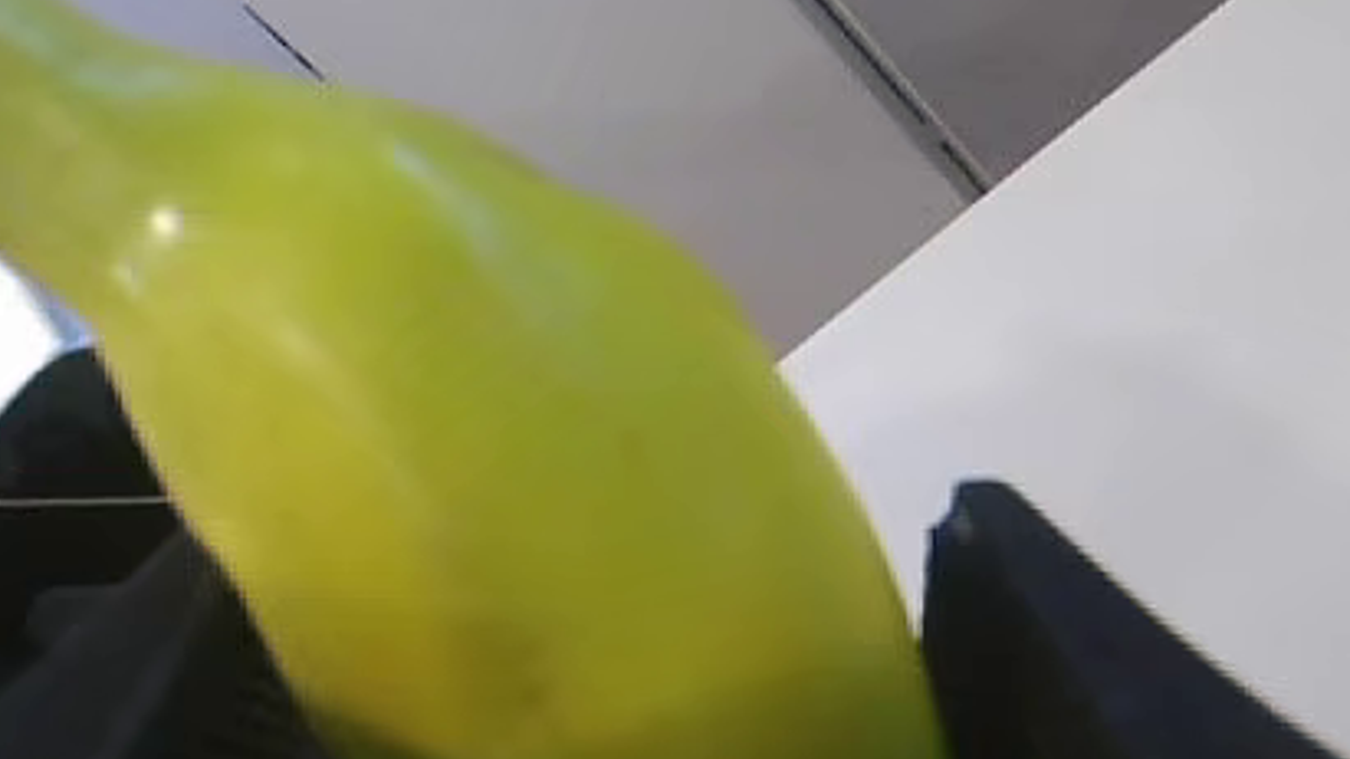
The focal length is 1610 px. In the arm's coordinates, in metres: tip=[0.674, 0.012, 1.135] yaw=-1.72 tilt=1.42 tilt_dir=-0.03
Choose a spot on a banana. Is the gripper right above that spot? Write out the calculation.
Banana: pixel (510, 524)
Where the gripper would land: (596, 532)
Offset right in the picture ≈ 0.009 m, ignoring height (the point only appears left of the landing spot because of the viewpoint)
Offset up in the picture ≈ -0.020 m
Picture right, in the arm's axes = (cos(yaw), sin(yaw)) = (cos(-1.72), sin(-1.72)) = (-0.149, -0.989)
Picture up, in the arm's axes = (-sin(yaw), cos(yaw)) = (0.989, -0.149)
Move = offset right × picture right + offset up × picture up = 0.009 × (-0.149, -0.989) + (-0.020) × (0.989, -0.149) = (-0.021, -0.006) m
New position = tip + move = (0.674, 0.012) + (-0.021, -0.006) = (0.653, 0.006) m
Length of the move = √((-0.021)² + (-0.006)²) = 0.022 m
Lined up (within 0.02 m)? 0.022 ≥ 0.02, so no
